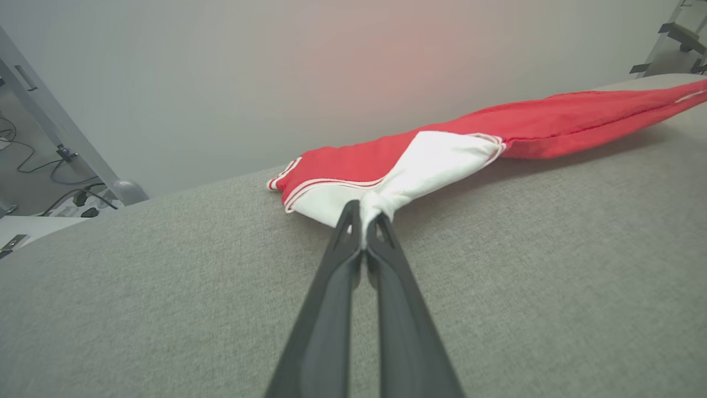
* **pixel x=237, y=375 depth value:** 130 millimeters
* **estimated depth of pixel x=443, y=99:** 507 millimeters
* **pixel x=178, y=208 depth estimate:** 230 millimeters
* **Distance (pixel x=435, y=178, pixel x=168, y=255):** 195 millimeters
